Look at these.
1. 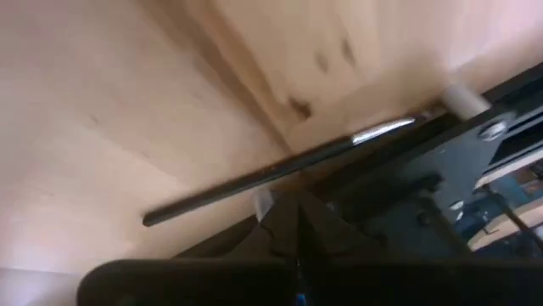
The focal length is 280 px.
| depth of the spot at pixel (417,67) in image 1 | 10.9 cm |
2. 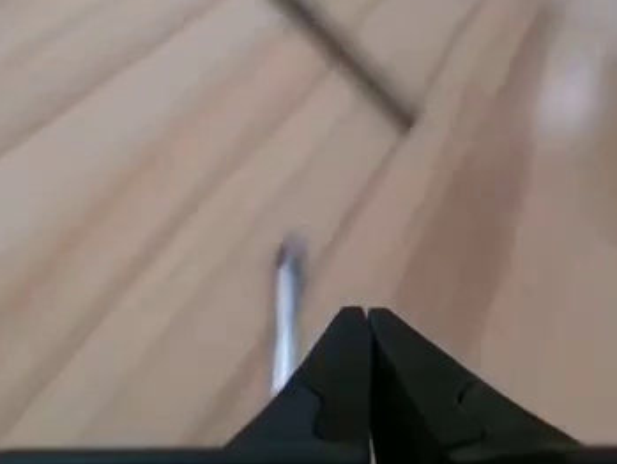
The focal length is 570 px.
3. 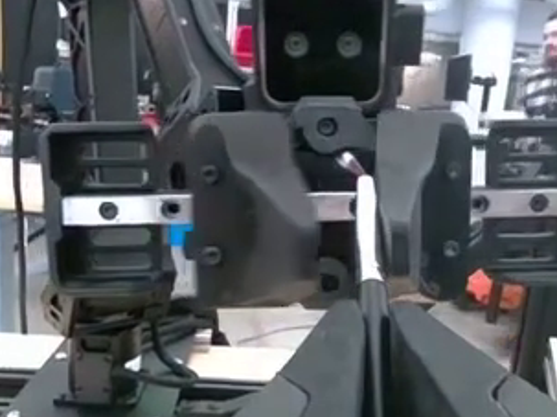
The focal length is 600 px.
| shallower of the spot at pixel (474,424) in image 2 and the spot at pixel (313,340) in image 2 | The spot at pixel (474,424) in image 2 |
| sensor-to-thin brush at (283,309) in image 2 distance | 14.5 cm |
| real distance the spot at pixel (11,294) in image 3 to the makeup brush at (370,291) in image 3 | 218.9 cm |
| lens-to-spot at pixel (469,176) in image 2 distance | 18.7 cm |
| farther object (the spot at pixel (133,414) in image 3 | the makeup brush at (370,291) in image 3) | The spot at pixel (133,414) in image 3 |
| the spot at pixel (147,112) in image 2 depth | 17.5 cm |
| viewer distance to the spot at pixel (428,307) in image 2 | 15.4 cm |
